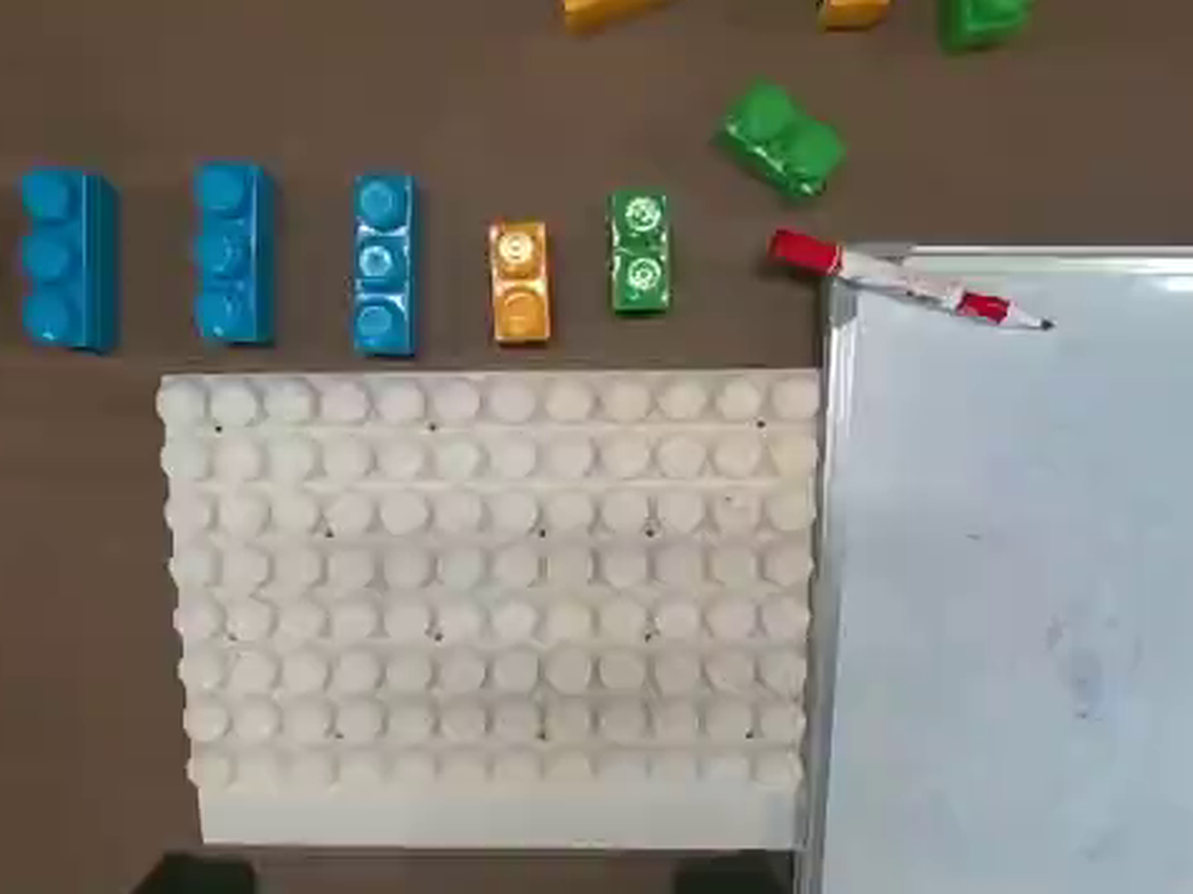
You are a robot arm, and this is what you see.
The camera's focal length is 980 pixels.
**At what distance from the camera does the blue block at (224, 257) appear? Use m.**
0.516 metres

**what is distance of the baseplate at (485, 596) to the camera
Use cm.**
56.9 centimetres

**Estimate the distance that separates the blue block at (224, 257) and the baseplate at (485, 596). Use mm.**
234 millimetres

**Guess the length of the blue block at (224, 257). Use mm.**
92 millimetres

